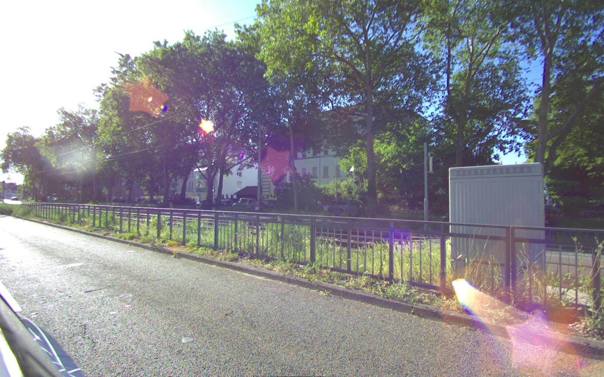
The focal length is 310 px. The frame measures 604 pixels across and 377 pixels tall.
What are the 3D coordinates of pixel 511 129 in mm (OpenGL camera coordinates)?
(14799, 3901, -21733)

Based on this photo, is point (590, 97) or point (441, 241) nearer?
point (441, 241)

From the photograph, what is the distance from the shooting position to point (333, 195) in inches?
1930

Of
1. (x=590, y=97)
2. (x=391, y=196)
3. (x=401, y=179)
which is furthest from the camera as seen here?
(x=391, y=196)

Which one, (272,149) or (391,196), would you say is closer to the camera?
(272,149)

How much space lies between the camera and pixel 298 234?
24.3ft

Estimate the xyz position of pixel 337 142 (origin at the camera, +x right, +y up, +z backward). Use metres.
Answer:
(3.45, 3.80, -27.16)

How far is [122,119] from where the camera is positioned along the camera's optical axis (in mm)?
31813

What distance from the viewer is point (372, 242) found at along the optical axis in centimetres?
1109

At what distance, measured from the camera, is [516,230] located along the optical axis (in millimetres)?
3481

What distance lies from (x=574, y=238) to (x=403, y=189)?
36.0 metres

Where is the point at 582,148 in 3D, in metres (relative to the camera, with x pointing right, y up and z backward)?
(27.39, 3.67, -30.18)

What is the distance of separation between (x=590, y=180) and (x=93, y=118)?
259ft

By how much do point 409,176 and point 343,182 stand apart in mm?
12311

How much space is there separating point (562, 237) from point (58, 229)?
1743 centimetres

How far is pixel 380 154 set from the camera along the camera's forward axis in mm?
40762

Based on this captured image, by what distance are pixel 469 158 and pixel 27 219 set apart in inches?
1865

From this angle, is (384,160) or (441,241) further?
(384,160)

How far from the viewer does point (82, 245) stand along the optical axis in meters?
9.50

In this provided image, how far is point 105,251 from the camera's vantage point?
8330mm

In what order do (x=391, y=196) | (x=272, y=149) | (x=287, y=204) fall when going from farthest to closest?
(x=391, y=196), (x=272, y=149), (x=287, y=204)

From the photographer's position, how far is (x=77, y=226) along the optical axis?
44.9ft

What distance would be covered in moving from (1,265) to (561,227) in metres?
9.72
